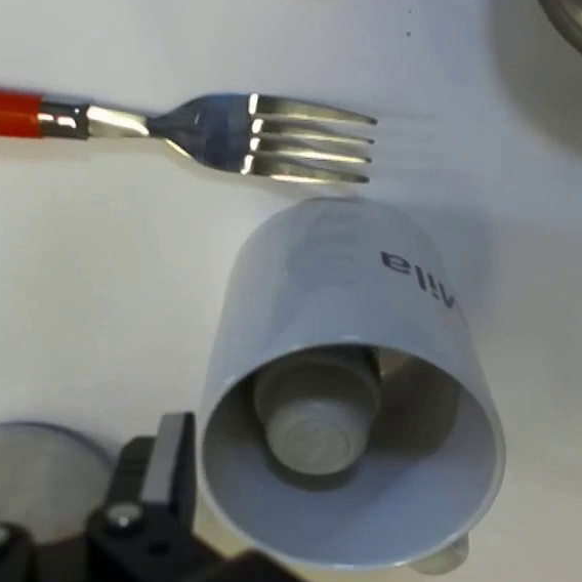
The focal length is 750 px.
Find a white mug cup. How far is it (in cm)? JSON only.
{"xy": [339, 284], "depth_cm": 20.7}
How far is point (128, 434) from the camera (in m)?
0.324
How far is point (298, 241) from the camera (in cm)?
24.1
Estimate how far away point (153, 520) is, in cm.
11.5
